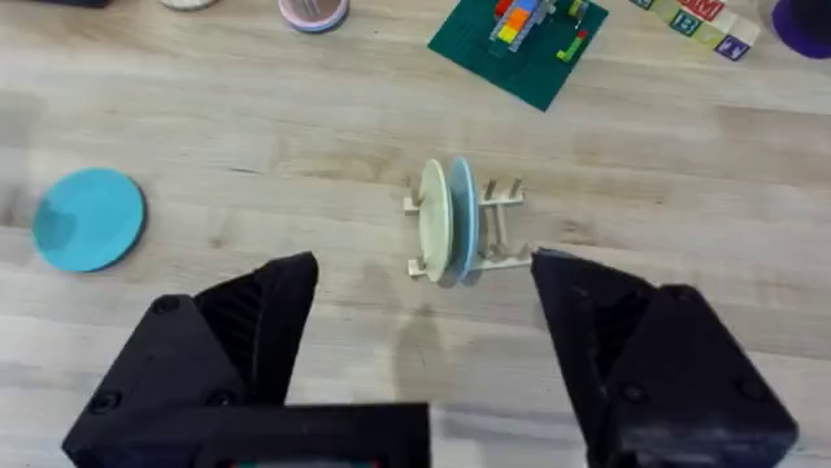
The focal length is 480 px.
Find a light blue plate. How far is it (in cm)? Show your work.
Pixel: (87, 225)
Endpoints: (35, 238), (143, 202)
Span in the image = √((143 - 35)² + (238 - 202)²) = 114 px
Physical span ≈ 11.7 cm
Distance = focal length × physical span / span in the image = 480 × 11.7 / 114 = 49.3 cm
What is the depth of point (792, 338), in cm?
47.6
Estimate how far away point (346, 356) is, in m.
0.474
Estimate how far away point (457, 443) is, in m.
0.452
